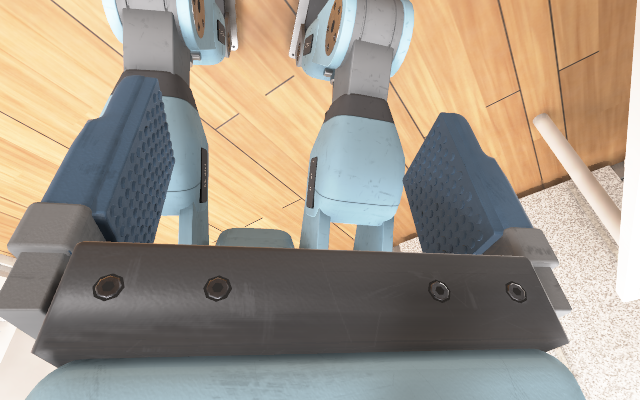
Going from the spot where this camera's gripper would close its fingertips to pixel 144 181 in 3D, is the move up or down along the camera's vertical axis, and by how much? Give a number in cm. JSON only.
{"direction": "down", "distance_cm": 1.8}

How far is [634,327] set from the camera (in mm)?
1316

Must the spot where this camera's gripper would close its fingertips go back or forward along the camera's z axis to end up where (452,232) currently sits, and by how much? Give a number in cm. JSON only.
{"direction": "back", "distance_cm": 1.8}

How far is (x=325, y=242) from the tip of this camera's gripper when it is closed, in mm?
407

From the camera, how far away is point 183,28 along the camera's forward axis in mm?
501

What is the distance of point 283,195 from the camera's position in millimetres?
1704

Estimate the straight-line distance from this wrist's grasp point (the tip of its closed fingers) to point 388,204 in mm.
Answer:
415

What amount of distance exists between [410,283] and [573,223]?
1.923 meters

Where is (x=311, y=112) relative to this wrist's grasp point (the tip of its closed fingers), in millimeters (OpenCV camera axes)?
(-26, -312, 1189)

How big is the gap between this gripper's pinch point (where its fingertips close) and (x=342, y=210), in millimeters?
394

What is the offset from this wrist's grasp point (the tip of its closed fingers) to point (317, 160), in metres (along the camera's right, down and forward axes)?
(0.003, -0.039, 0.416)

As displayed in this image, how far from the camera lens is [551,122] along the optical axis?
137.4cm

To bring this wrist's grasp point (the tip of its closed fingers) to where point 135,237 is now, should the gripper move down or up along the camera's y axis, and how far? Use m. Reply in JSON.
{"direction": "down", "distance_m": 0.034}

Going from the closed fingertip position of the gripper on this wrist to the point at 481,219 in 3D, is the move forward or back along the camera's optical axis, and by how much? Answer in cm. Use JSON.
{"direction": "back", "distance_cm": 3.2}

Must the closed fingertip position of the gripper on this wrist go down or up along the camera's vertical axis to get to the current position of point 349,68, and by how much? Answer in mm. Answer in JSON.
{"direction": "up", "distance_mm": 185}

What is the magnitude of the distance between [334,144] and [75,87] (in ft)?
3.646

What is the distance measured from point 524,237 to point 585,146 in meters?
1.922

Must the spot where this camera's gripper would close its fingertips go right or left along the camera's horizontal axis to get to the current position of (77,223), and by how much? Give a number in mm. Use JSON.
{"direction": "left", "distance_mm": 43}

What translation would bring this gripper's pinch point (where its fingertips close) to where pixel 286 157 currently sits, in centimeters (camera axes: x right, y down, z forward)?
(-13.9, -16.2, 136.9)

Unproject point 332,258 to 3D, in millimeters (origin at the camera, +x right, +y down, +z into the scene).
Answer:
(3, 12, 69)
